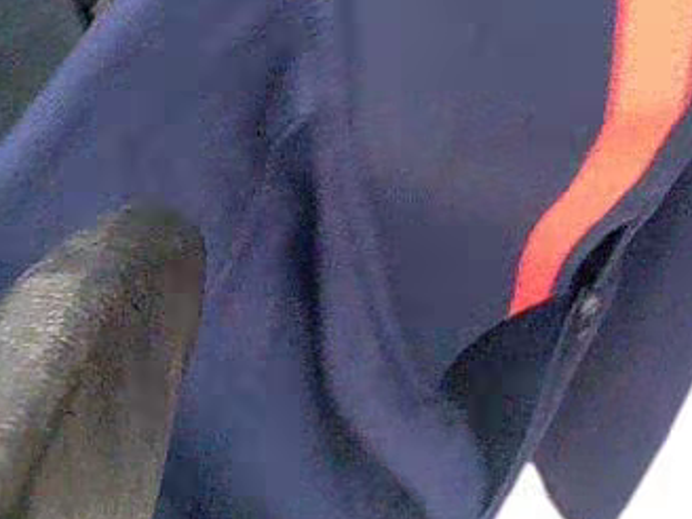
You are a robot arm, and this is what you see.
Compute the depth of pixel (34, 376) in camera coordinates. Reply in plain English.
2.5 inches or so.
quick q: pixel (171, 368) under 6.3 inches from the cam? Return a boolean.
true
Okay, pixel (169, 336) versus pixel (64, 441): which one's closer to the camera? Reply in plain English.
Pixel (64, 441), it seems.
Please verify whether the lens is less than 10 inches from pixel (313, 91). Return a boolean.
true
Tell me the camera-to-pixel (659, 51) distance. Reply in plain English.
Around 5.5 inches.
